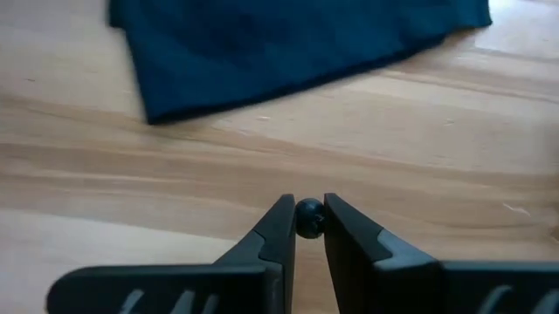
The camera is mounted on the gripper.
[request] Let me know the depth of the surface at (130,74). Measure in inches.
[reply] roughly 6 inches
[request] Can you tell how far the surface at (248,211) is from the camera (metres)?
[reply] roughly 0.14 metres
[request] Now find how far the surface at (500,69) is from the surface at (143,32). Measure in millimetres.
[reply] roughly 209 millimetres
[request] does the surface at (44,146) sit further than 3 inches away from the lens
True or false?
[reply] true
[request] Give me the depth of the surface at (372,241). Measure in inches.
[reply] roughly 3 inches
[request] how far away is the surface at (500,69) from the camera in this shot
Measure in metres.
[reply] roughly 0.17 metres
